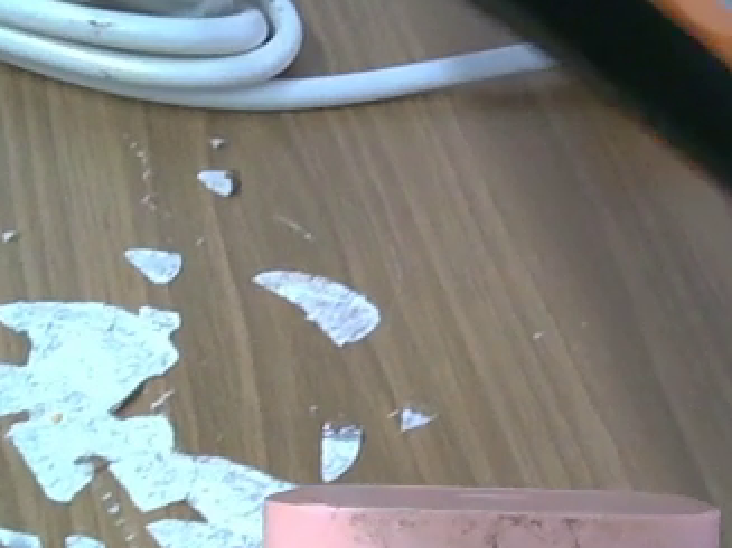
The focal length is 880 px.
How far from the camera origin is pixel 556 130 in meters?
0.236

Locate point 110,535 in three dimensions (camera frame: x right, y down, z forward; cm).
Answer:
(-4.4, 4.5, 15.3)

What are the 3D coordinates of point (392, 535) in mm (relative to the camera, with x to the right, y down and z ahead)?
(2, 22, 72)

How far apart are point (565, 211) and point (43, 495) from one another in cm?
13.4

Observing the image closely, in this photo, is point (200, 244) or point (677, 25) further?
point (200, 244)

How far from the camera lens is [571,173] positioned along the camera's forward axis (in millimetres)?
228

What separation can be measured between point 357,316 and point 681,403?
0.075 meters

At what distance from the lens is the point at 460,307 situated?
19.5 cm

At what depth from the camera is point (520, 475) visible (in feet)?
0.563

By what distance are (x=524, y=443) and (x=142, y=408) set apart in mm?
75

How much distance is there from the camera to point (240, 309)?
18.6cm

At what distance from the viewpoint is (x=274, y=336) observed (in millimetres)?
183

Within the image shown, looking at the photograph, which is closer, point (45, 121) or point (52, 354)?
point (52, 354)

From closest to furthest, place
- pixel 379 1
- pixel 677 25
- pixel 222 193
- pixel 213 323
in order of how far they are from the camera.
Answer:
pixel 677 25
pixel 213 323
pixel 222 193
pixel 379 1

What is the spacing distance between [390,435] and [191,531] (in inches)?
1.65

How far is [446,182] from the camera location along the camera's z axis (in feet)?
0.715

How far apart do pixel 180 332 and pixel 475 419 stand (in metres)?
0.062

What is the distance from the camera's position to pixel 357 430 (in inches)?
6.81

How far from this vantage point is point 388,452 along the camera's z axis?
0.171 metres

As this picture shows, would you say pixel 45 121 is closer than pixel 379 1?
Yes

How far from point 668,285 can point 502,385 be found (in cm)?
5.6

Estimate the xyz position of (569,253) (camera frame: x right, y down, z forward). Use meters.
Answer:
(0.050, -0.005, 0.210)

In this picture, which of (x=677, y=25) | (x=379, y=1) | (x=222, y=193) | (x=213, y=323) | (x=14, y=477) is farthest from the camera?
(x=379, y=1)
